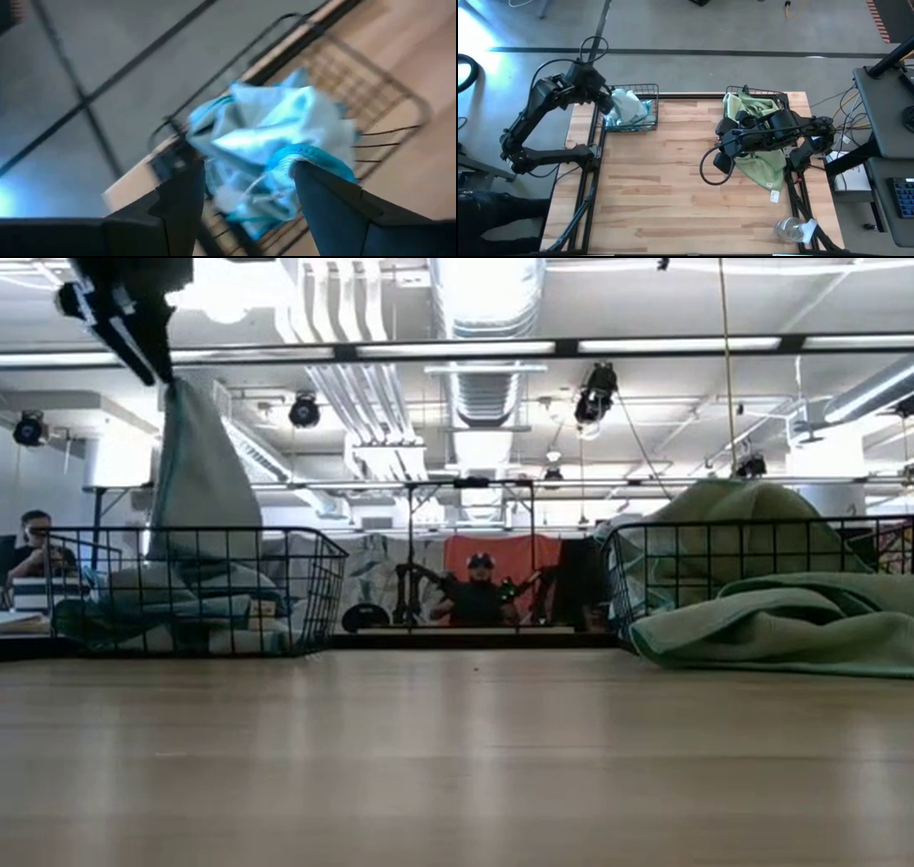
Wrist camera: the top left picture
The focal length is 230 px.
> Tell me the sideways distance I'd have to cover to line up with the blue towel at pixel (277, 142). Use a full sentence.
To line the gripper up with the blue towel at pixel (277, 142), it needs to move 4.2 cm to the right.
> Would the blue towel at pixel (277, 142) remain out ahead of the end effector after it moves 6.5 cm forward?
yep
